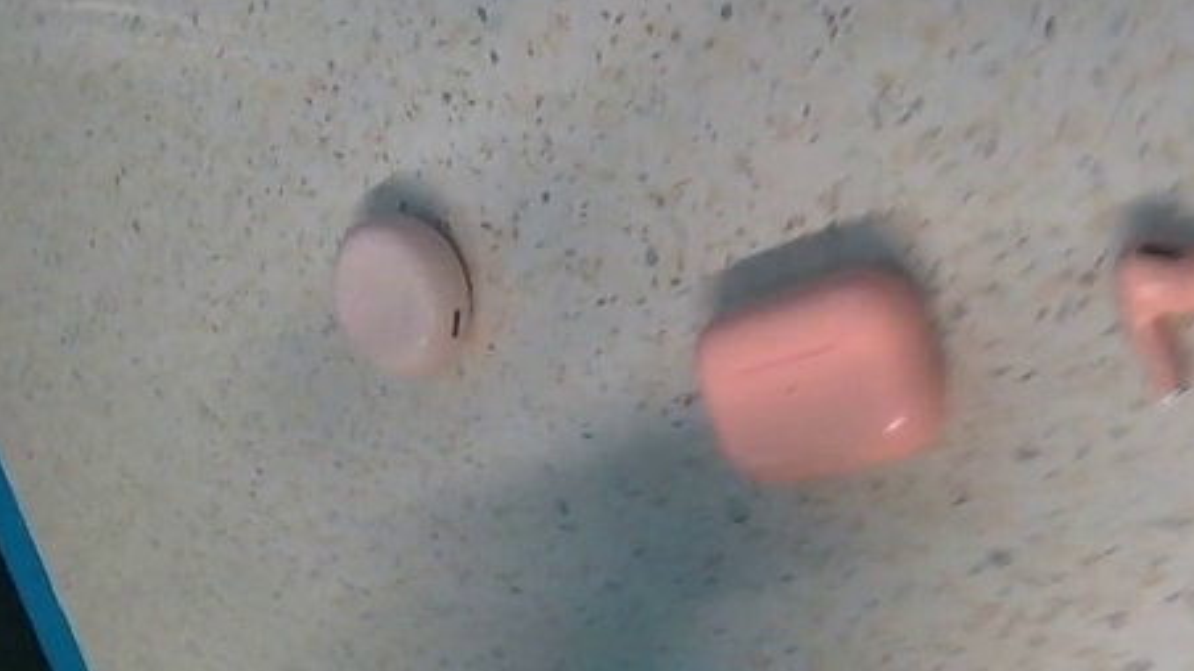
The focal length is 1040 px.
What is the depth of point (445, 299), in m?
0.303
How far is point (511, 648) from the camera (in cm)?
35.2
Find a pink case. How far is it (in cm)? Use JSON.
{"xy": [822, 376], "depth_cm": 23.1}
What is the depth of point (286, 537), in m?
0.410
